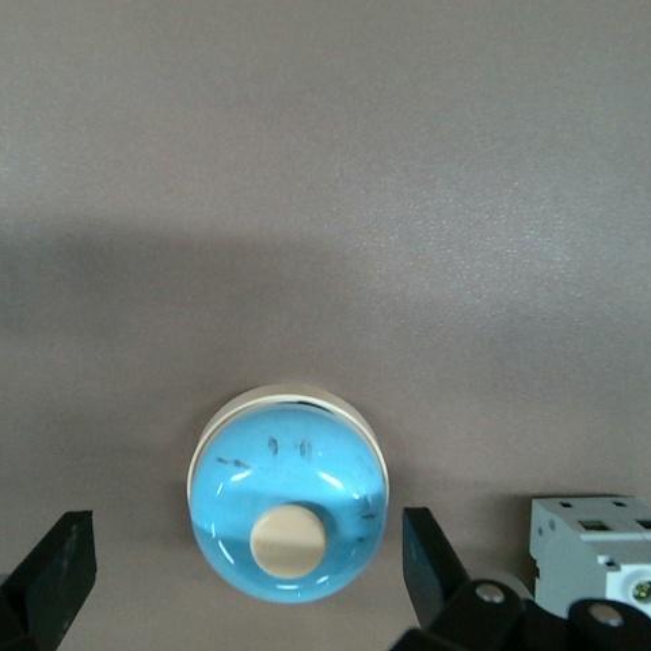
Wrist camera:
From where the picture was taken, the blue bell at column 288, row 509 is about 138 mm away.
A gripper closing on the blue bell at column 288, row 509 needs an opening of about 57 mm.
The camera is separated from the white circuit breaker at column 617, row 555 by 139 mm.
